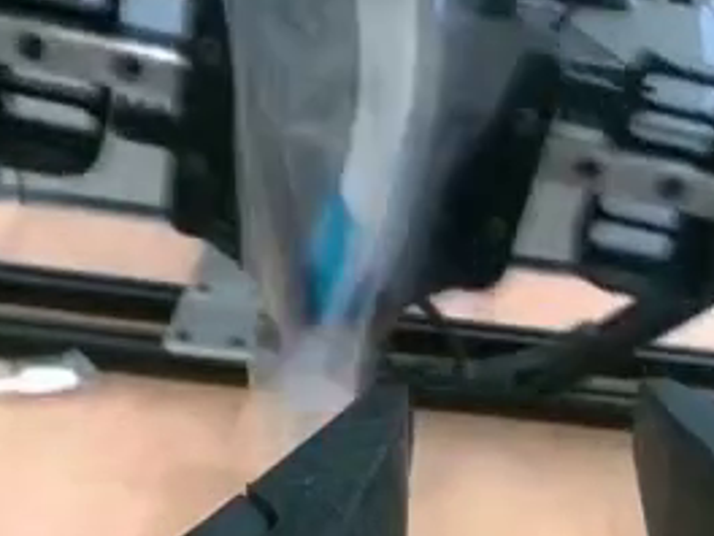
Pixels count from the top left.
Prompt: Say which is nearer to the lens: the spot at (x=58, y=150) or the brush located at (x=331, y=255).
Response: the brush located at (x=331, y=255)

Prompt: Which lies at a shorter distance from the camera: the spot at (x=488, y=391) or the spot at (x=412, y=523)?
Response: the spot at (x=412, y=523)

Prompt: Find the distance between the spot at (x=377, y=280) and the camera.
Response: roughly 13.2 cm

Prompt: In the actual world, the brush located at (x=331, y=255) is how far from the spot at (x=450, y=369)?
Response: roughly 40.0 cm

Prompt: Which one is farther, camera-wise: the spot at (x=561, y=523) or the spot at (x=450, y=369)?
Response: the spot at (x=450, y=369)

